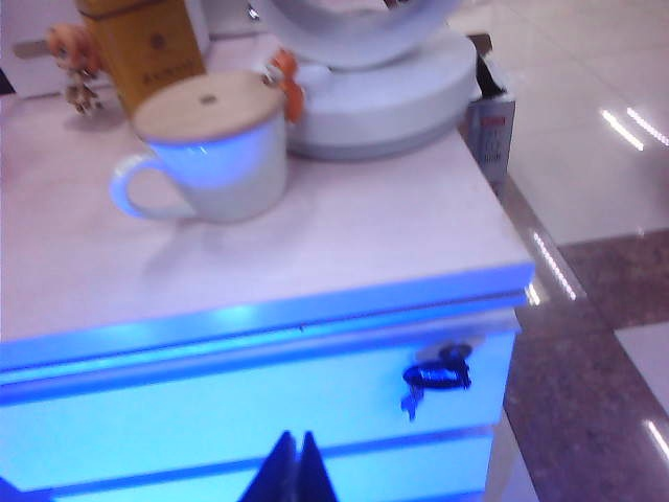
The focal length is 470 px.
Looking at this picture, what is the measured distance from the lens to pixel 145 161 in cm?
30.6

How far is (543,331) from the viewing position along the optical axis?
116.7 centimetres

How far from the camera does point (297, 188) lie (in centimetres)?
38.1

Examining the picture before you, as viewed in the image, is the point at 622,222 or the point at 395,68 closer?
the point at 395,68

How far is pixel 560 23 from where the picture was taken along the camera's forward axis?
2.654 meters

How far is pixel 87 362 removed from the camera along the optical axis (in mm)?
311

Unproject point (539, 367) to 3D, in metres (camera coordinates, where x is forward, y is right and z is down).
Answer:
(1.094, 0.457, 0.271)

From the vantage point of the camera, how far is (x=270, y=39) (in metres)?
0.658

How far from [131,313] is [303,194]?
0.151 meters

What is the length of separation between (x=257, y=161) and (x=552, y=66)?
2.354 m

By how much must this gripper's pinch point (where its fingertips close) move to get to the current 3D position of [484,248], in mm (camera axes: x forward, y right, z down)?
(208, 101, -38)

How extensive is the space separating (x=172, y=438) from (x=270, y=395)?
9.7 centimetres

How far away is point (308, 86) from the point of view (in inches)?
14.91

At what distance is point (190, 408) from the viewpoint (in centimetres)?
35.5

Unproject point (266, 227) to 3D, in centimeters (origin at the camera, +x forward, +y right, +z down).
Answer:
(34.9, -5.5, -1.6)

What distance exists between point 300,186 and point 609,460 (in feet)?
2.962

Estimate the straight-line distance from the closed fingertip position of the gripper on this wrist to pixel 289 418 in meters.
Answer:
0.301

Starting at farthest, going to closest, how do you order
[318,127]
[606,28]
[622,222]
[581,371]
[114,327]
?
[606,28]
[622,222]
[581,371]
[318,127]
[114,327]

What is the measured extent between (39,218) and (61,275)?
9.0cm

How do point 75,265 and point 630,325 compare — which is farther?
point 630,325

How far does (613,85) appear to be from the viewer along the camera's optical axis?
2.056 m

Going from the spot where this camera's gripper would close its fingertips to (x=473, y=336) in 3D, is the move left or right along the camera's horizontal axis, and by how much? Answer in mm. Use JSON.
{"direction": "right", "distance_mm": 101}

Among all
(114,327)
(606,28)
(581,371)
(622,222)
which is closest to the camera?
(114,327)

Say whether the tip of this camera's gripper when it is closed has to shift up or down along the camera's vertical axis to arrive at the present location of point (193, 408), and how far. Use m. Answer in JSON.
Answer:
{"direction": "down", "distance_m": 0.081}

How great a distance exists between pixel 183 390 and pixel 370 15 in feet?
1.093

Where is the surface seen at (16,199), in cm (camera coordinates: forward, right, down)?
(42.4, -28.8, -4.5)

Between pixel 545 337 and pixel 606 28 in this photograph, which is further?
pixel 606 28
